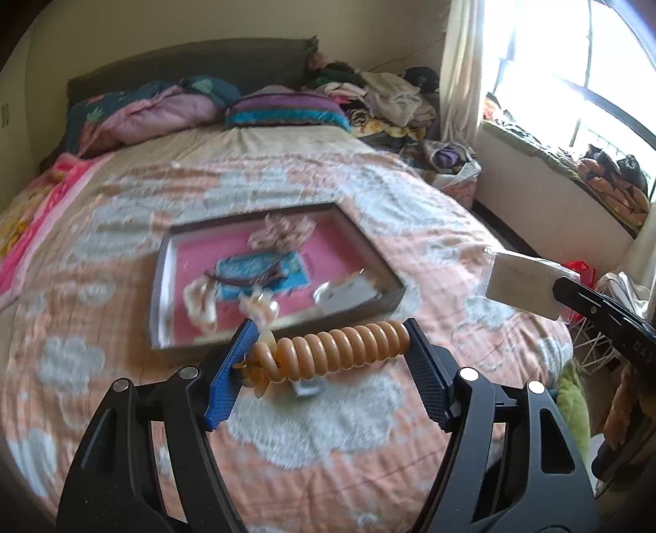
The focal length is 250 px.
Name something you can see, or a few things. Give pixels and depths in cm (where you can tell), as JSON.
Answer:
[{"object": "pale card", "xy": [520, 282]}, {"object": "orange coil hair tie", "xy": [332, 353]}, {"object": "small box", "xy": [308, 388], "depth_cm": 22.2}, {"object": "blue card", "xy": [294, 272], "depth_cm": 34.9}, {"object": "tray", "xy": [381, 301], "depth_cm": 29.3}]

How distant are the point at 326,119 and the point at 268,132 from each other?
327mm

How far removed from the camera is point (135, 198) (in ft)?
1.52

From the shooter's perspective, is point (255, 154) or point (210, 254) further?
point (255, 154)

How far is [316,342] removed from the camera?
98mm

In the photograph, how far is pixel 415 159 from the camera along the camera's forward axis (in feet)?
4.84

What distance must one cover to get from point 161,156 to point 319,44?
174.3cm

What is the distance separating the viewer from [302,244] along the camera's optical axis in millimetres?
359

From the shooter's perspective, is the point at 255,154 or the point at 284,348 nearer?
the point at 284,348

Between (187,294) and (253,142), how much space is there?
0.77 meters

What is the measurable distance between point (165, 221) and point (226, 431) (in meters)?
0.39

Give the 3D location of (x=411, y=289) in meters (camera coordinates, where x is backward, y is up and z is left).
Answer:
(-0.350, -0.041, -0.122)

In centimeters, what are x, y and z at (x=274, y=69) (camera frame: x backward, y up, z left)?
(-150.0, 147.7, 40.5)

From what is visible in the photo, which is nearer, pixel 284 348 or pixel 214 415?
pixel 214 415

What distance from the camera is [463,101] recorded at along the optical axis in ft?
4.46

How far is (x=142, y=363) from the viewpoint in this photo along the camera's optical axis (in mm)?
213

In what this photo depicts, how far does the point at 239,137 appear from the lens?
89.1 cm

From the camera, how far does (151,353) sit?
22.6cm
